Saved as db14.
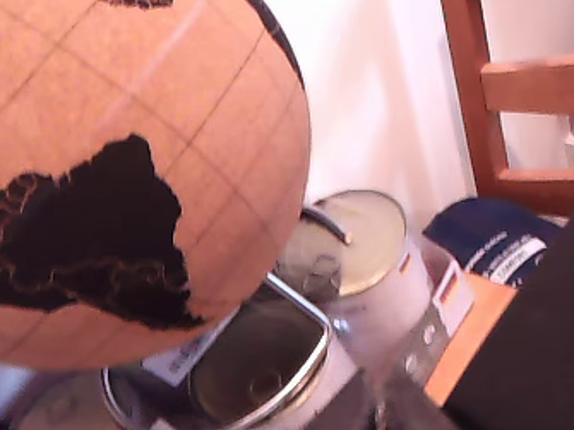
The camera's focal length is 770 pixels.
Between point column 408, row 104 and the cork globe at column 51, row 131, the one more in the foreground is the cork globe at column 51, row 131.
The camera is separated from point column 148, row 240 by 34 cm.
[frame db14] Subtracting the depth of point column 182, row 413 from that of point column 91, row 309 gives -16 cm.
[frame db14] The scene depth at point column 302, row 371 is 48 cm.
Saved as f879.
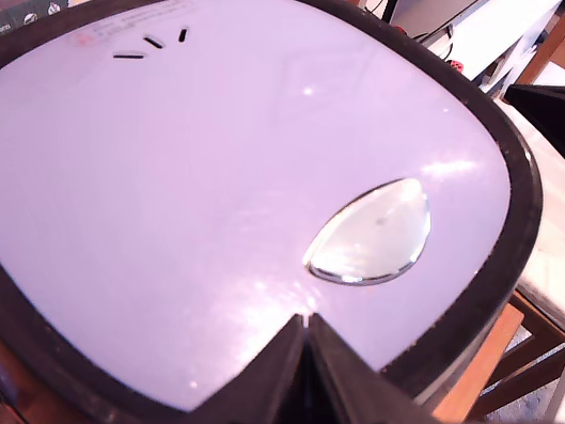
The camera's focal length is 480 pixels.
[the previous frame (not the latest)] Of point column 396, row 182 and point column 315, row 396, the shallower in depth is point column 315, row 396.
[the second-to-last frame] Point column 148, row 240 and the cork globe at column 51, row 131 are 6 cm apart.
